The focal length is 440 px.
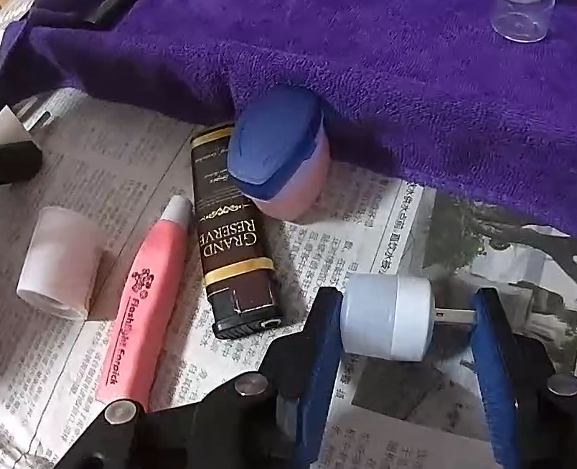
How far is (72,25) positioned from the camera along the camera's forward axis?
0.770 ft

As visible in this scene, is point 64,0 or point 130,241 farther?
point 64,0

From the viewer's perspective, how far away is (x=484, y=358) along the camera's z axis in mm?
93

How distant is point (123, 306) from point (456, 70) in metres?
0.150

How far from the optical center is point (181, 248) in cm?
14.8

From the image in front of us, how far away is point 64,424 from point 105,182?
0.100 metres

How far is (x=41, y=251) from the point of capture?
0.450ft

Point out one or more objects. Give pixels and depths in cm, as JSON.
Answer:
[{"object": "round plug", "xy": [388, 315], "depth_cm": 10.9}]

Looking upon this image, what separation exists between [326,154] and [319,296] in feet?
0.154

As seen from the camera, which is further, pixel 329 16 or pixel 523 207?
pixel 329 16

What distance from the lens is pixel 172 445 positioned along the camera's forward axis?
0.245 ft

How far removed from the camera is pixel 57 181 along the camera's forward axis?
0.192 m

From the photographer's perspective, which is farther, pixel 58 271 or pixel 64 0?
pixel 64 0

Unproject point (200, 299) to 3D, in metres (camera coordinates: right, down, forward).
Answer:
(-0.030, 0.021, 0.145)

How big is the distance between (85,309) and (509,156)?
0.478 feet

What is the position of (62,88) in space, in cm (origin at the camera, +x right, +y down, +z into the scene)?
(-13.9, -7.8, 22.7)

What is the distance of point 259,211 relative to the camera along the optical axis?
0.484 feet

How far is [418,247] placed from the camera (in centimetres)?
13.4
